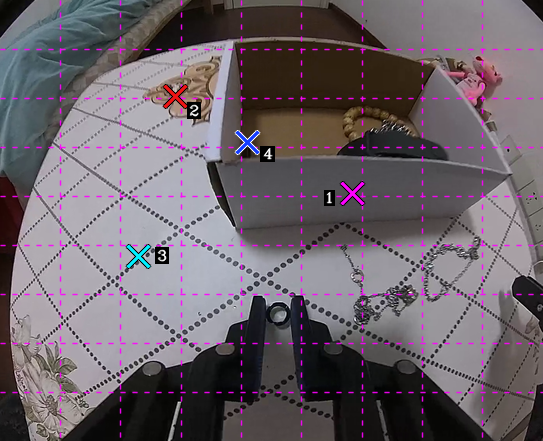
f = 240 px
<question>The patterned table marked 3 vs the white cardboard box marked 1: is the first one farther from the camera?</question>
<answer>yes</answer>
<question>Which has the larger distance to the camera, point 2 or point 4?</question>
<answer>point 2</answer>
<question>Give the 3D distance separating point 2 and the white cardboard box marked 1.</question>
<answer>roughly 21.1 centimeters</answer>
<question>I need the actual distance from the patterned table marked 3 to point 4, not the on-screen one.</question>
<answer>roughly 11.3 centimeters</answer>
